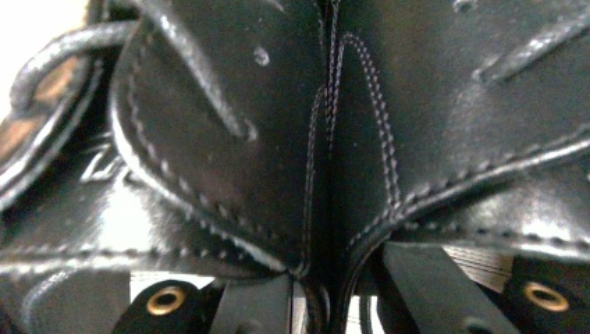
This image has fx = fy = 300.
Along the viewing direction, how far away is pixel x=471, y=297 (mm)?

55 millimetres.

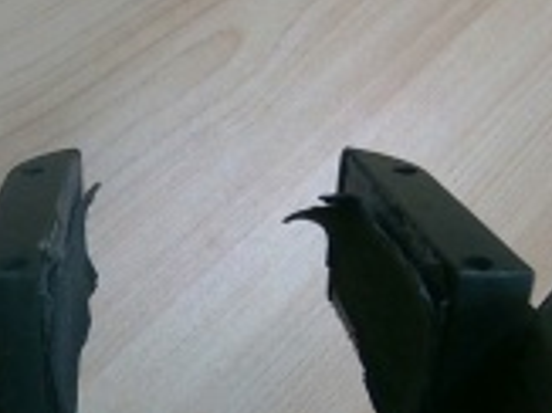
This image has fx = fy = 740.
Along the viewing direction, how far away is pixel x=123, y=18 (mm)?

188 millimetres.

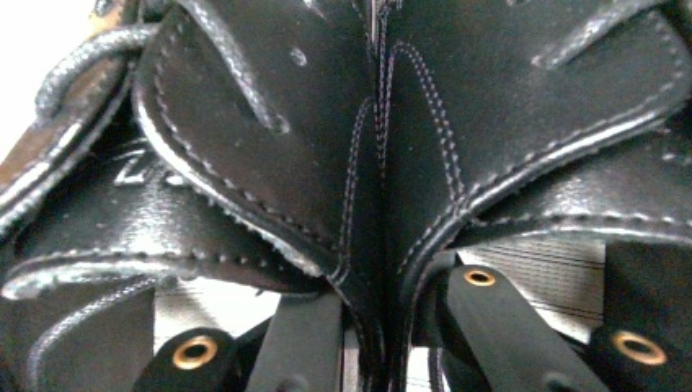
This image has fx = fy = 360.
Along the viewing direction, how far away is pixel x=495, y=368 (mm)?

52 millimetres.

